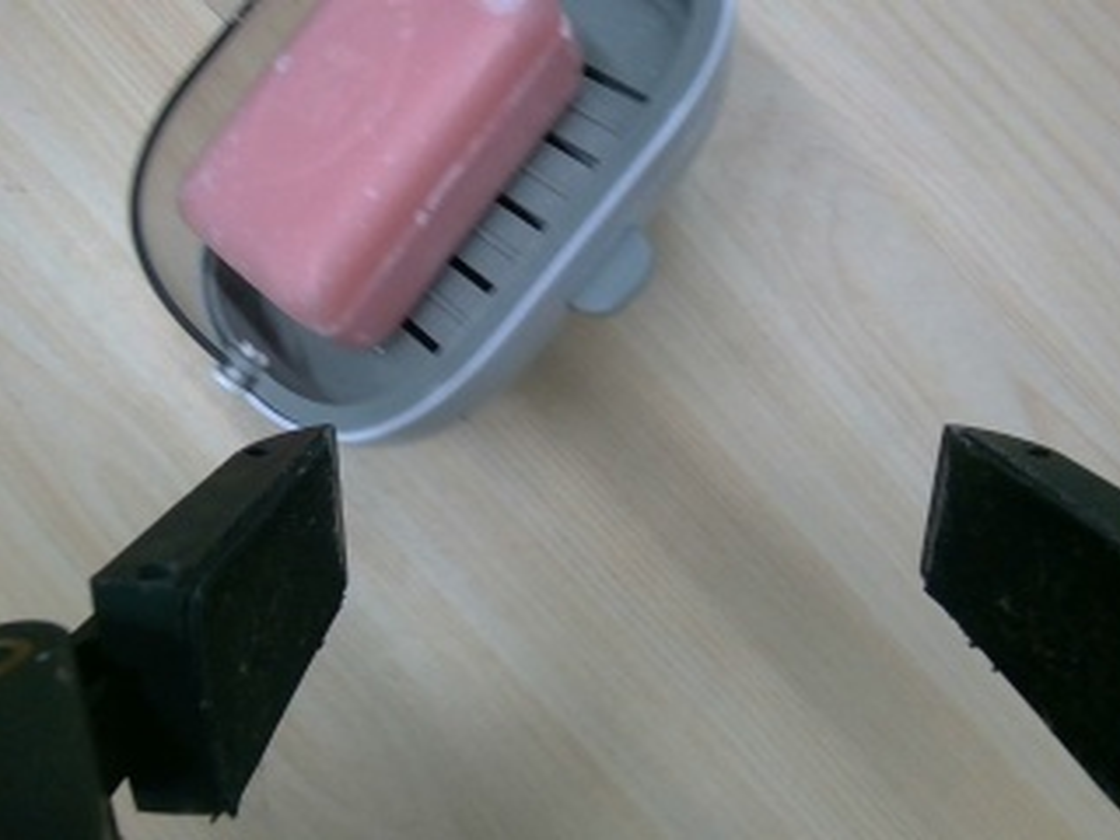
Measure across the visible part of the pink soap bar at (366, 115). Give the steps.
True size ≈ 4.8 cm
Endpoints: (284, 53), (485, 205)
Size in the image = √((485 - 284)² + (205 - 53)²) = 252 px
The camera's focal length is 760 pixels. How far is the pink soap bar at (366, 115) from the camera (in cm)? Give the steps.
Distance = focal length · true size / size in the image = 760 · 4.8 / 252 = 14.5 cm
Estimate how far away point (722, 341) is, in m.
0.20
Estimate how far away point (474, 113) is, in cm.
14.2
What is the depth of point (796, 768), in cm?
20.2
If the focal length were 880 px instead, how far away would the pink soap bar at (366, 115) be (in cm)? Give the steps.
Distance = focal length · true size / size in the image = 880 · 4.8 / 252 = 16.8 cm
